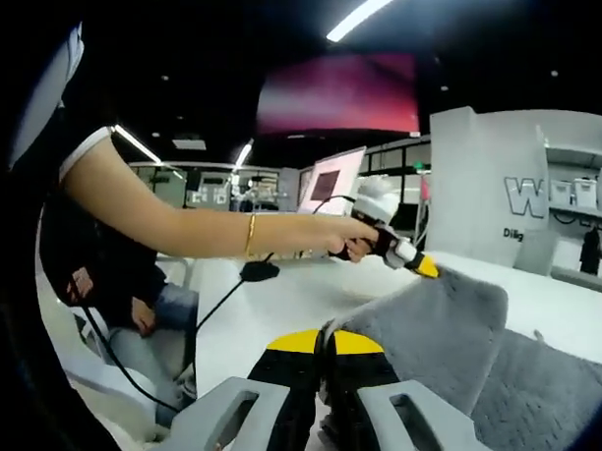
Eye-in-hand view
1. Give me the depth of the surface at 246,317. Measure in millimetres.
Looking through the camera, the surface at 246,317 is about 292 millimetres away.
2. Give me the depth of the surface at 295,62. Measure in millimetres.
Looking through the camera, the surface at 295,62 is about 700 millimetres away.
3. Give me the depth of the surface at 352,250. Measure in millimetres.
Looking through the camera, the surface at 352,250 is about 339 millimetres away.
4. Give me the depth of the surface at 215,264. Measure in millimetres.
Looking through the camera, the surface at 215,264 is about 547 millimetres away.
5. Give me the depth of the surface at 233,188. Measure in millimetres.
Looking through the camera, the surface at 233,188 is about 5537 millimetres away.
